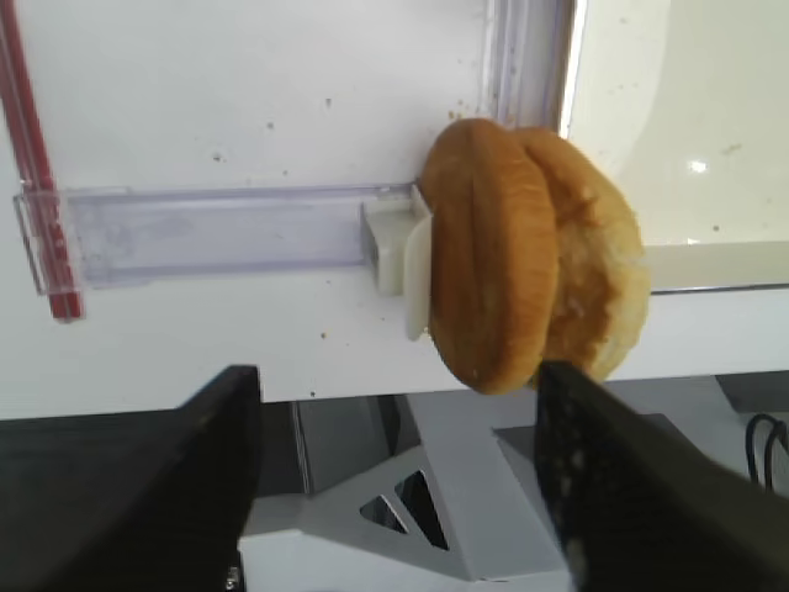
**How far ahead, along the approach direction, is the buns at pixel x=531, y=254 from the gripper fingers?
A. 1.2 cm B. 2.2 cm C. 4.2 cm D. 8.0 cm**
C

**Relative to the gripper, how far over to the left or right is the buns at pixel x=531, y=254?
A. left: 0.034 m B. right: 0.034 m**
B

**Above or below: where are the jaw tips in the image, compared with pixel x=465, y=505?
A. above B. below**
A

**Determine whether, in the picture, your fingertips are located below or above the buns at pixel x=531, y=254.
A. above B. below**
B

